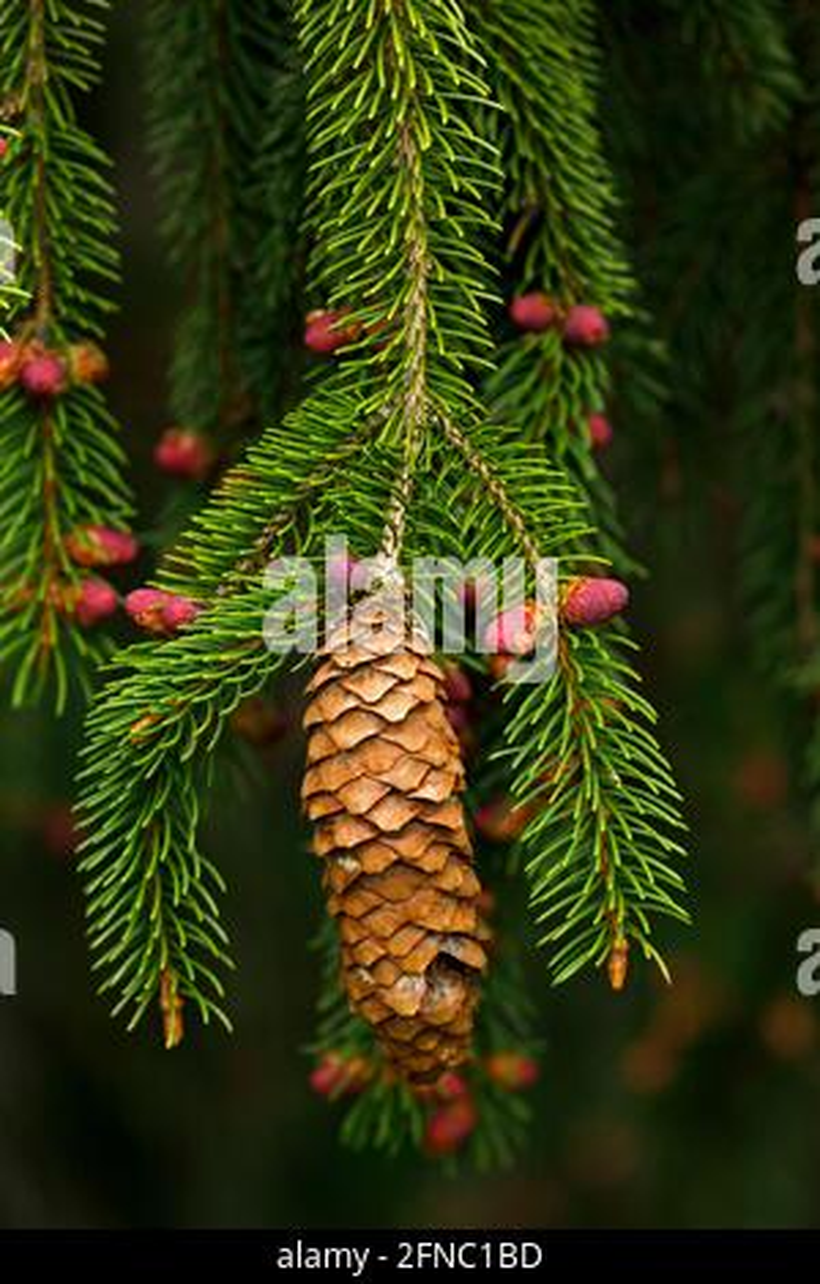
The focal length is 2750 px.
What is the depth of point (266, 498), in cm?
62.3
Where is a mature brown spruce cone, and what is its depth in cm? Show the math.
Position in the image: (397, 837)
Endpoints: (364, 602), (430, 1077)
Size in pixels = sqrt((430 - 364)^2 + (1077 - 602)^2) = 480 px
Physical size: about 10.5 cm
Distance = focal length * physical size / size in pixels = 2750 * 10.5 / 480 = 60.2 cm
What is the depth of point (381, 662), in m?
0.603
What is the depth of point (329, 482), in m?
0.624
